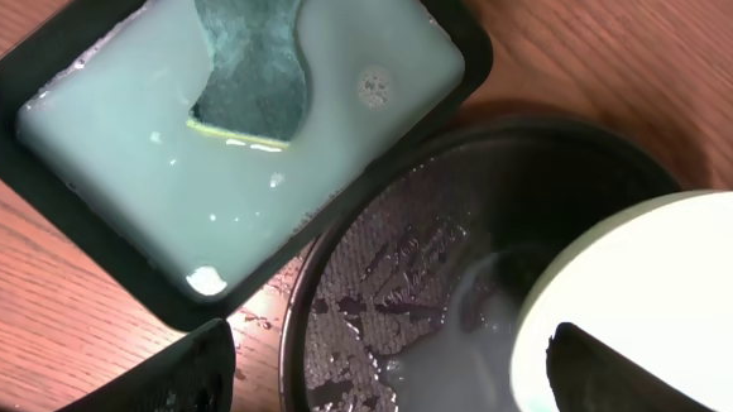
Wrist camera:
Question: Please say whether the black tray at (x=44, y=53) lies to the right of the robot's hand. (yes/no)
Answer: No.

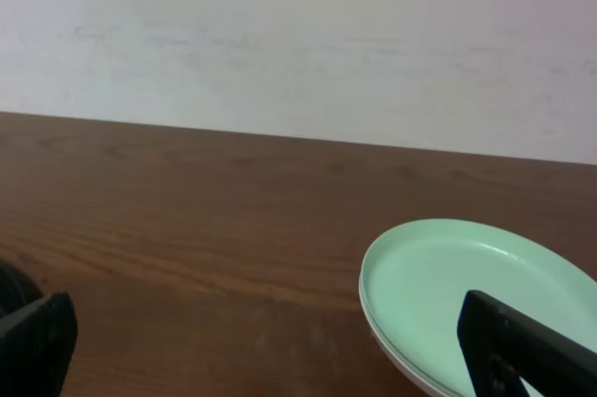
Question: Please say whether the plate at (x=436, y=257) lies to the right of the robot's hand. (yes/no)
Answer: Yes.

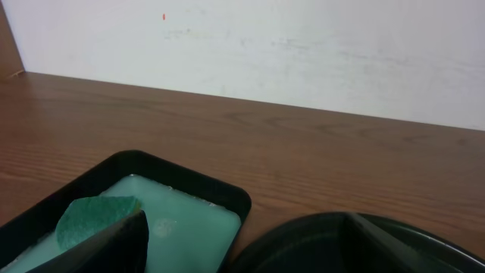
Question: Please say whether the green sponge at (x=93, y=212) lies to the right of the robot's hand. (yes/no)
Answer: No.

